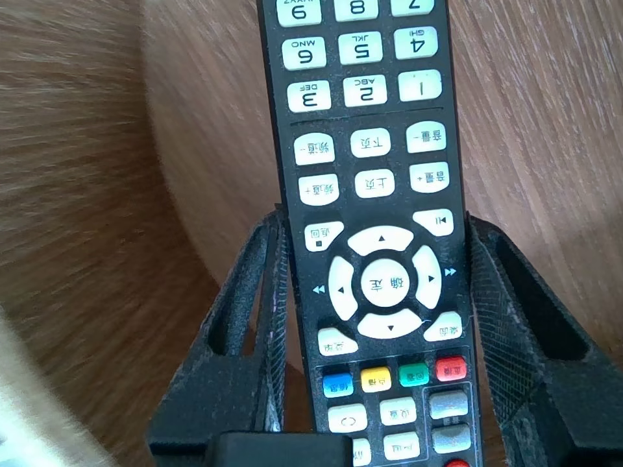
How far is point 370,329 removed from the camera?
0.360ft

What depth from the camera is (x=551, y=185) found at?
0.17m

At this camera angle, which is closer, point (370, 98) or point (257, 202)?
point (370, 98)

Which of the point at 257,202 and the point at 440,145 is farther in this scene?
the point at 257,202

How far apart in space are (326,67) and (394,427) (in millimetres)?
97

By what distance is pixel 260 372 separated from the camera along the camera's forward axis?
0.237ft

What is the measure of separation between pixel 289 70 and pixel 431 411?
98mm

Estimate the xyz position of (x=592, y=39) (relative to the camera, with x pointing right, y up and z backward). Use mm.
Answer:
(110, 76, -155)

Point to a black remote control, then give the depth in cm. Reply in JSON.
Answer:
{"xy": [371, 195], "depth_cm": 10.6}

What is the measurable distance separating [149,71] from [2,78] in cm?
7.8

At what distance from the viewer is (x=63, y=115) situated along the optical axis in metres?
0.13

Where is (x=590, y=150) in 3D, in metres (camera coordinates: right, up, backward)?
(0.118, 0.035, -0.169)

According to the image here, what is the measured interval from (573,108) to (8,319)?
0.20 m

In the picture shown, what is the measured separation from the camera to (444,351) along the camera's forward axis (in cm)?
11.0

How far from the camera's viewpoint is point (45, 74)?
0.403 feet

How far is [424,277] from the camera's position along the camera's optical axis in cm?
10.8

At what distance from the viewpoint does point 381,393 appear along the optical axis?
11.2cm

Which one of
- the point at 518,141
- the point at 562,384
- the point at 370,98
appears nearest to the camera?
the point at 562,384
